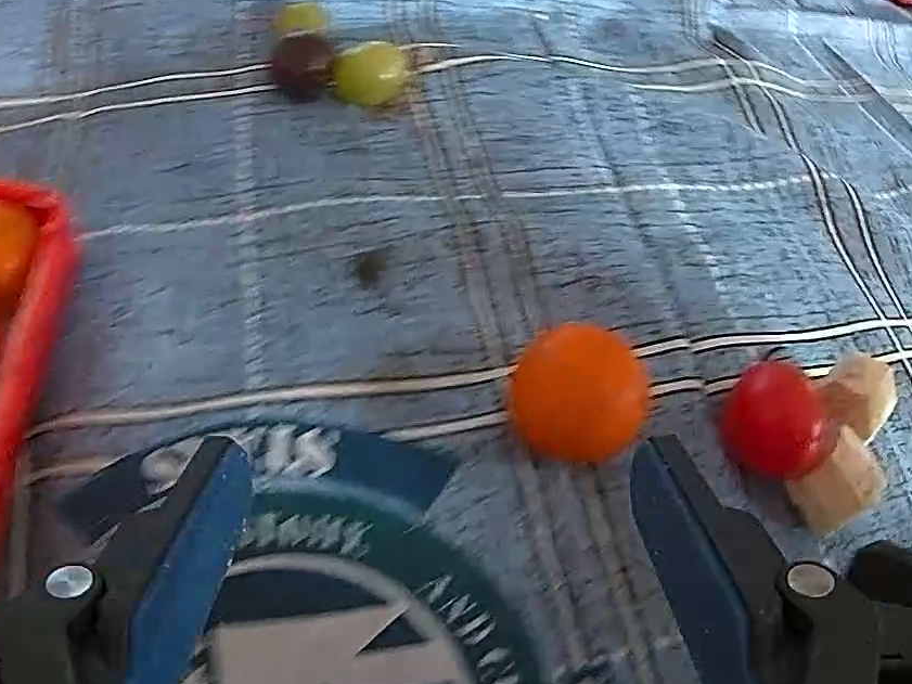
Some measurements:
**Left or right: which way does the red tomato near [776, 428] travel to reach the orange near [578, 384] in this shot?**
left

**Is the orange near [578, 384] more than 0.02 m wide? Reply YES or NO.**
YES

